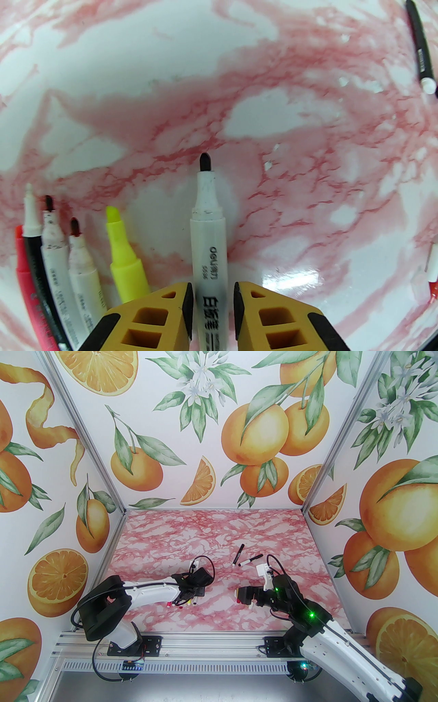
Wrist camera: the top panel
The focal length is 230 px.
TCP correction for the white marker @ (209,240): Right: 4 mm; up: 20 mm
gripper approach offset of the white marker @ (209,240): 6 mm
